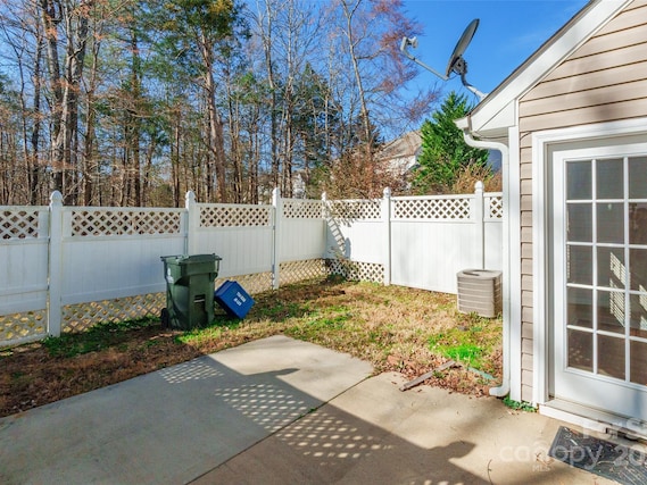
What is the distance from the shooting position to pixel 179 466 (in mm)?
2108

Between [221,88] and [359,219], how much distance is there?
875 cm

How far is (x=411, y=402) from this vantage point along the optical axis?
2772 millimetres

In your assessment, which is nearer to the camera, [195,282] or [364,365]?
[364,365]

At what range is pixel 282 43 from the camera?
1331 cm

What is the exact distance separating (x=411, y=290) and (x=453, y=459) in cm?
495

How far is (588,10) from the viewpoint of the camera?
2.31 m

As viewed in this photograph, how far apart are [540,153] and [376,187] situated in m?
7.04

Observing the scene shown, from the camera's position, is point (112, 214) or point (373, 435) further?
point (112, 214)

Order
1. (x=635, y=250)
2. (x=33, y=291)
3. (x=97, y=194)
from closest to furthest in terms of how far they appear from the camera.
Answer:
(x=635, y=250)
(x=33, y=291)
(x=97, y=194)

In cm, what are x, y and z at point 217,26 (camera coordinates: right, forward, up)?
(-321, 1102, 660)

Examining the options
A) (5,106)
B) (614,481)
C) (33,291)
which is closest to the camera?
(614,481)

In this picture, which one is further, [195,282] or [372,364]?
[195,282]

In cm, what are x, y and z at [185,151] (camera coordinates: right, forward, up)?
(-518, 1368, 344)

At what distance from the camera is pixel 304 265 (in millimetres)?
8132

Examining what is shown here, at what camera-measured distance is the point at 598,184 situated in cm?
238

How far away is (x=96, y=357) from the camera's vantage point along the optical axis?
151 inches

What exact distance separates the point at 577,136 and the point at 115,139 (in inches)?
519

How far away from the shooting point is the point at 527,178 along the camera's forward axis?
102 inches

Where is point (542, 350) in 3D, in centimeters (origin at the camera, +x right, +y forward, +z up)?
(161, 254, -79)

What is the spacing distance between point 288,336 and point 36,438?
2.55 metres

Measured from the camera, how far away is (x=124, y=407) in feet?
9.23

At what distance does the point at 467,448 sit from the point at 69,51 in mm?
11427
